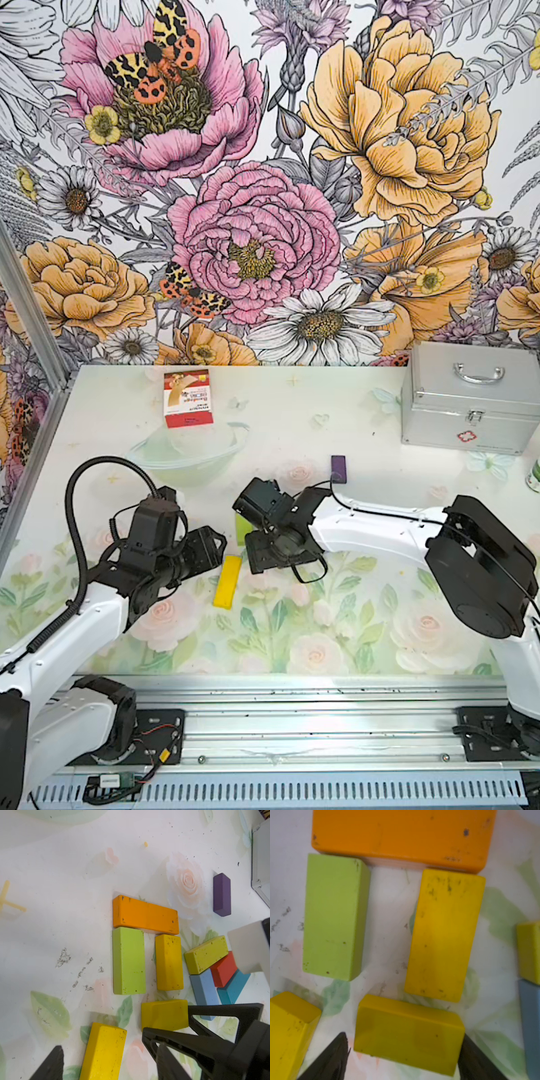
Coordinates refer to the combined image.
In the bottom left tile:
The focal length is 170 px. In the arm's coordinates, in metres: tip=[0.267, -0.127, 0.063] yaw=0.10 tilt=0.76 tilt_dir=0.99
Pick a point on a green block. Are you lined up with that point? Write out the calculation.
Green block: at (128, 961)
Spot straight below the gripper: (76, 1028)
Error right in the picture ≈ 0.046 m
Error up in the picture ≈ 0.055 m
Picture right, in the arm's axes = (cos(yaw), sin(yaw)) = (cos(0.10), sin(0.10)) = (0.995, 0.100)
Picture up, in the arm's axes = (-sin(yaw), cos(yaw)) = (-0.100, 0.995)
Move = error right × picture right + error up × picture up = 0.046 × (0.995, 0.100) + 0.055 × (-0.100, 0.995) = (0.040, 0.059) m
Goal = tip + move = (0.267, -0.127) + (0.040, 0.059) = (0.307, -0.068) m
Distance to move = √(0.040² + 0.059²) = 0.071 m
Lined up (within 0.02 m)? 0.071 ≥ 0.02, so no
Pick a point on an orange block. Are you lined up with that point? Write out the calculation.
Orange block: at (145, 915)
Spot straight below the gripper: (76, 1028)
Error right in the picture ≈ 0.070 m
Error up in the picture ≈ 0.101 m
Picture right, in the arm's axes = (cos(yaw), sin(yaw)) = (cos(0.10), sin(0.10)) = (0.995, 0.100)
Picture up, in the arm's axes = (-sin(yaw), cos(yaw)) = (-0.100, 0.995)
Move = error right × picture right + error up × picture up = 0.070 × (0.995, 0.100) + 0.101 × (-0.100, 0.995) = (0.060, 0.107) m
Goal = tip + move = (0.267, -0.127) + (0.060, 0.107) = (0.327, -0.020) m
Distance to move = √(0.060² + 0.107²) = 0.123 m
Lined up (within 0.02 m)? 0.123 ≥ 0.02, so no
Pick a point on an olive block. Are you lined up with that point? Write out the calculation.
Olive block: at (205, 955)
Spot straight below the gripper: (76, 1028)
Error right in the picture ≈ 0.178 m
Error up in the picture ≈ 0.067 m
Picture right, in the arm's axes = (cos(yaw), sin(yaw)) = (cos(0.10), sin(0.10)) = (0.995, 0.100)
Picture up, in the arm's axes = (-sin(yaw), cos(yaw)) = (-0.100, 0.995)
Move = error right × picture right + error up × picture up = 0.178 × (0.995, 0.100) + 0.067 × (-0.100, 0.995) = (0.170, 0.084) m
Goal = tip + move = (0.267, -0.127) + (0.170, 0.084) = (0.437, -0.043) m
Distance to move = √(0.170² + 0.084²) = 0.190 m
Lined up (within 0.02 m)? 0.190 ≥ 0.02, so no
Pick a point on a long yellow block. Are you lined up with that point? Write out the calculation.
Long yellow block: at (100, 1076)
Spot straight below the gripper: (76, 1028)
Error right in the picture ≈ 0.016 m
Error up in the picture ≈ -0.034 m
Picture right, in the arm's axes = (cos(yaw), sin(yaw)) = (cos(0.10), sin(0.10)) = (0.995, 0.100)
Picture up, in the arm's axes = (-sin(yaw), cos(yaw)) = (-0.100, 0.995)
Move = error right × picture right + error up × picture up = 0.016 × (0.995, 0.100) + (-0.034) × (-0.100, 0.995) = (0.019, -0.032) m
Goal = tip + move = (0.267, -0.127) + (0.019, -0.032) = (0.286, -0.159) m
Distance to move = √(0.019² + (-0.032)²) = 0.037 m
Lined up (within 0.02 m)? 0.037 ≥ 0.02, so no
